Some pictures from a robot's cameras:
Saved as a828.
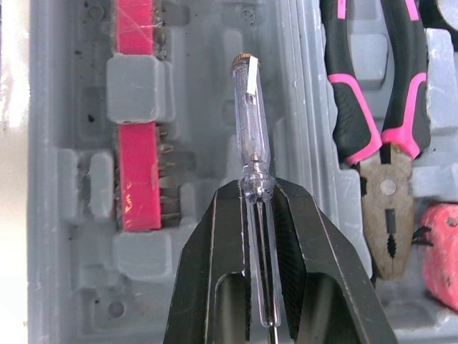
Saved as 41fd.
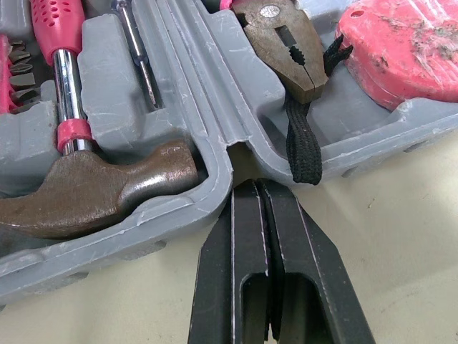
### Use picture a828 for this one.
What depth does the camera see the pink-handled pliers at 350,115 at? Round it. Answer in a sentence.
Relative to the camera, the pink-handled pliers at 350,115 sits at a depth of 13 cm.

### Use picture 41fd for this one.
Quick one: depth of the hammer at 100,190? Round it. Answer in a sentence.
The camera is separated from the hammer at 100,190 by 9 cm.

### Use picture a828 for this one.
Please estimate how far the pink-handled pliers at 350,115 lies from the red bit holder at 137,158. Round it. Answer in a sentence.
The distance separating the pink-handled pliers at 350,115 and the red bit holder at 137,158 is roughly 10 cm.

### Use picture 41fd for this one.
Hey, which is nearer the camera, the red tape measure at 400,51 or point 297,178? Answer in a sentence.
Looking at the red tape measure at 400,51 and point 297,178, the camera sits closer to point 297,178.

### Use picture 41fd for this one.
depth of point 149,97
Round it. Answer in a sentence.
The range from the camera to point 149,97 is 11 cm.

